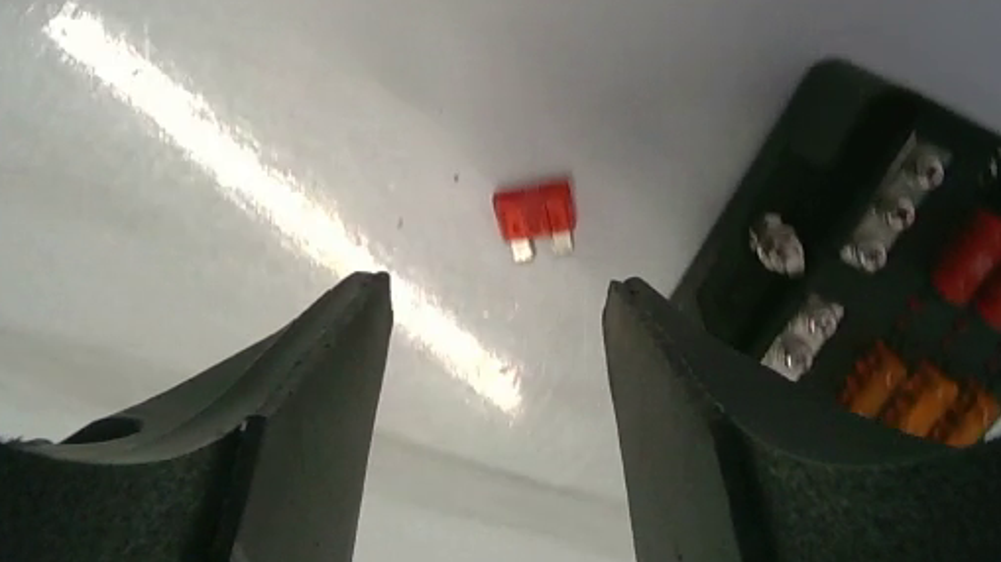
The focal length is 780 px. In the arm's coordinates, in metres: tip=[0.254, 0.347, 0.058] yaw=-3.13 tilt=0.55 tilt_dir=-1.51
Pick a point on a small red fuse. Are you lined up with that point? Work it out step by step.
Small red fuse: pixel (537, 211)
Spot straight below the gripper: (494, 215)
Gap right in the image ≈ 0.011 m
Gap up in the image ≈ 0.001 m
Image right, in the arm's axes = (cos(yaw), sin(yaw)) = (cos(-3.13), sin(-3.13)) = (-1.000, -0.012)
Image up, in the arm's axes = (-sin(yaw), cos(yaw)) = (0.012, -1.000)
Move = gap right * image right + gap up * image up = 0.011 * (-1.000, -0.012) + 0.001 * (0.012, -1.000) = (-0.011, -0.001) m
Target = tip + move = (0.254, 0.347) + (-0.011, -0.001) = (0.243, 0.346) m
Length of the move = sqrt((-0.011)^2 + (-0.001)^2) = 0.011 m
Lined up (within 0.02 m)? 0.011 < 0.02, so yes
